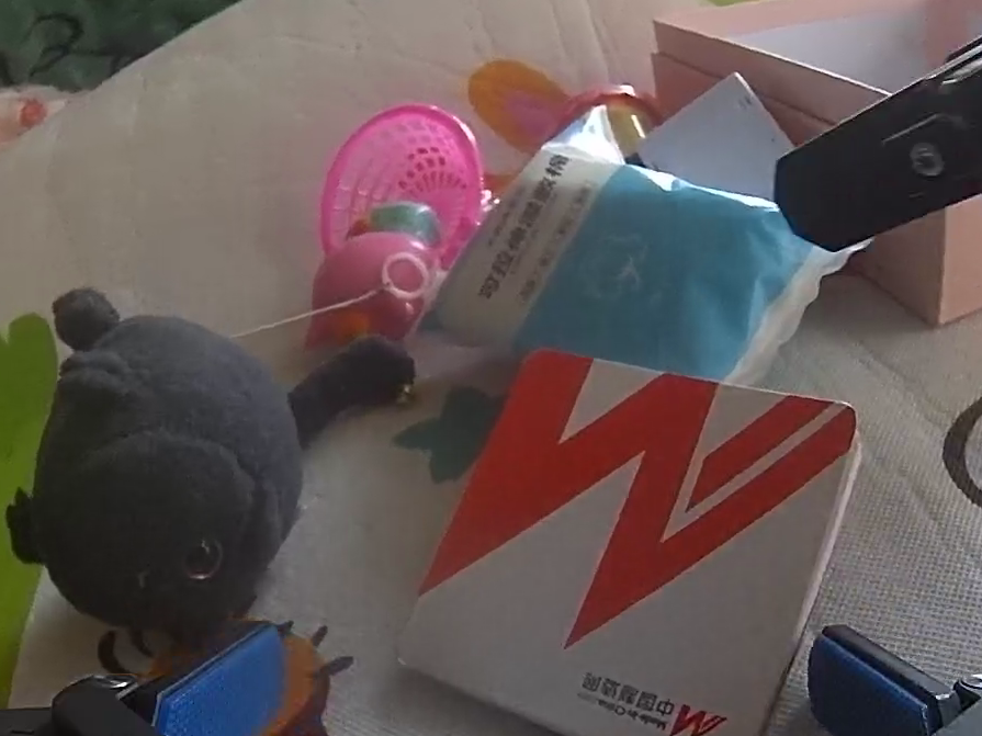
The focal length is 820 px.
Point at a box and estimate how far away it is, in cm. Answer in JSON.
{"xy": [629, 562], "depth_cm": 16.3}
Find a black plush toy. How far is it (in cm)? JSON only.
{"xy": [159, 512], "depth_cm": 16.1}
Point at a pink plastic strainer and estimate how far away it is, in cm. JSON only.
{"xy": [416, 150], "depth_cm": 31.2}
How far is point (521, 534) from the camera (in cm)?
17.5
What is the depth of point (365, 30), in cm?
37.8
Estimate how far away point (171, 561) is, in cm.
16.5
